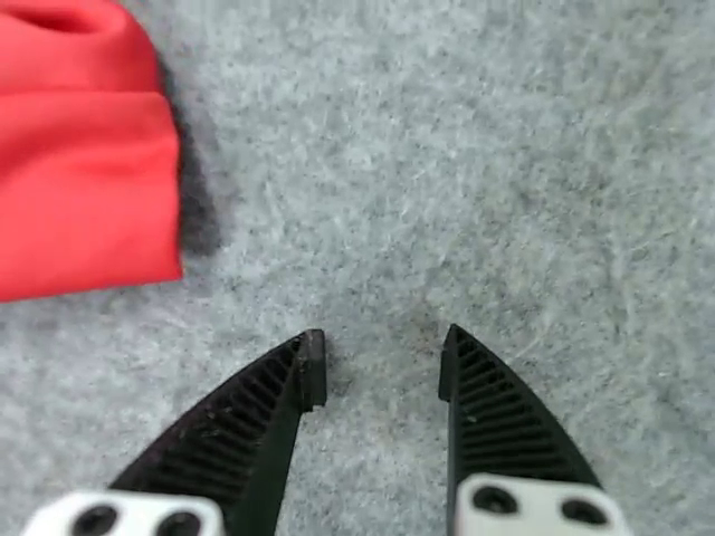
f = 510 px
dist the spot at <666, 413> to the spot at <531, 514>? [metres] I'd say 0.086 metres.
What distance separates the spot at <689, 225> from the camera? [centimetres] Roughly 12.5 centimetres from the viewpoint.
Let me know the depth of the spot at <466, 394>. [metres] I'd estimate 0.101 metres.
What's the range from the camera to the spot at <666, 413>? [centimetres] Approximately 13.4 centimetres.
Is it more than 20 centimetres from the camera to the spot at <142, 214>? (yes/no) no
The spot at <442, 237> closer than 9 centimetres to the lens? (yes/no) no
